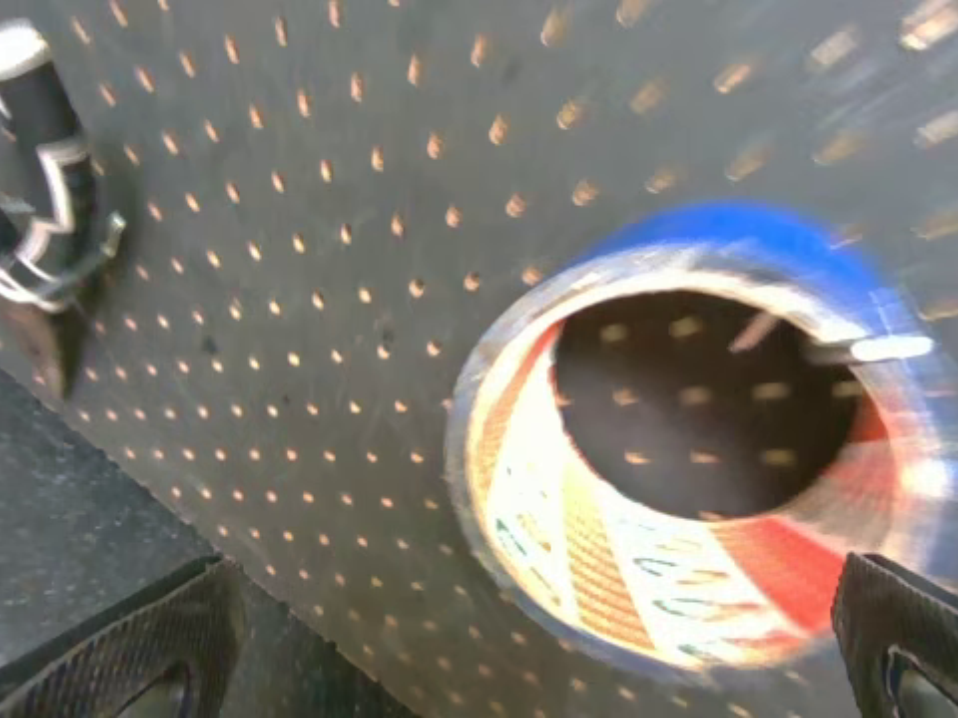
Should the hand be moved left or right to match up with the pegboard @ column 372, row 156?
Left, I think.
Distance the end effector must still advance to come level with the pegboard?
Roughly 106 mm.
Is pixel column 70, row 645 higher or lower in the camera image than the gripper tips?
Pixel column 70, row 645 is lower in the camera image.
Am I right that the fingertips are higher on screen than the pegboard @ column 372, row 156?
No.
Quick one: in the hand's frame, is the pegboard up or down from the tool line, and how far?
I'd say 40 mm up.
